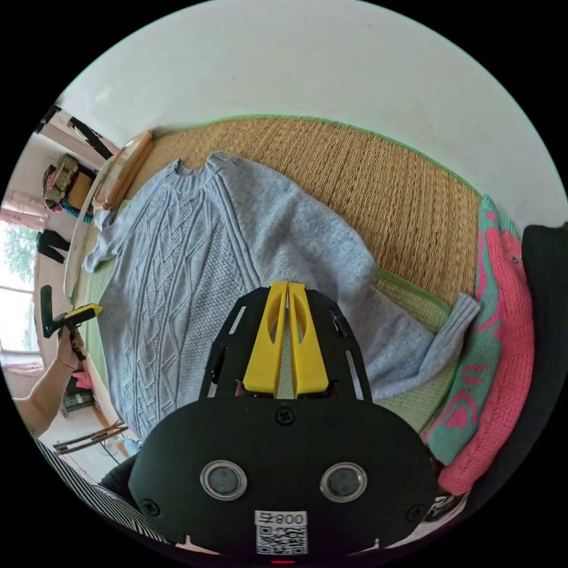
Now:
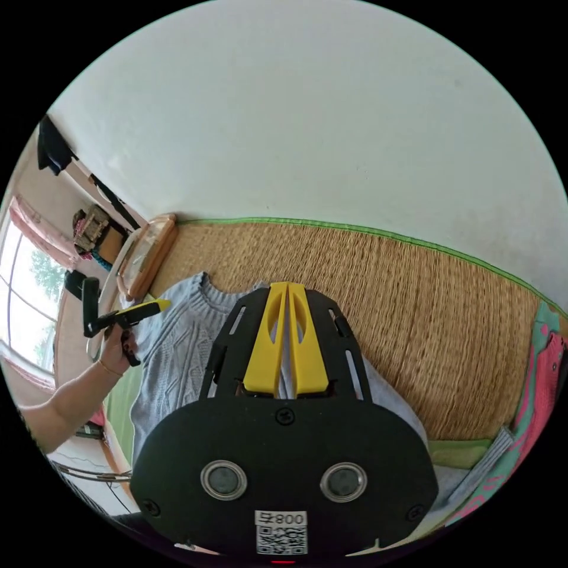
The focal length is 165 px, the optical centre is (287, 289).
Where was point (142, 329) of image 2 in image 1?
[118, 228]
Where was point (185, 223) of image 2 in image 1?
[162, 136]
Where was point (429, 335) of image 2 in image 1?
[358, 178]
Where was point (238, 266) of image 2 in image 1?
[208, 149]
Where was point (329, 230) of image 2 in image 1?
[284, 119]
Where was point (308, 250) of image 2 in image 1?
[266, 130]
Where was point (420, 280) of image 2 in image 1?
[353, 146]
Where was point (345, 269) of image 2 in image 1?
[292, 138]
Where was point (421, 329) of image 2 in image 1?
[351, 173]
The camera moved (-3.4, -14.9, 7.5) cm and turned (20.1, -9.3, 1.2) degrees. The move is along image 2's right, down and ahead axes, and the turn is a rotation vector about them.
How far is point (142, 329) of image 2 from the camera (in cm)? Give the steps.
Same point in image 1: (118, 228)
Lens distortion: too large to triangulate
Depth by eye ≈ 35.4 cm
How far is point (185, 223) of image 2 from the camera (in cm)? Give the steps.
Same point in image 1: (162, 136)
Lens distortion: too large to triangulate
Depth by eye ≈ 47.3 cm
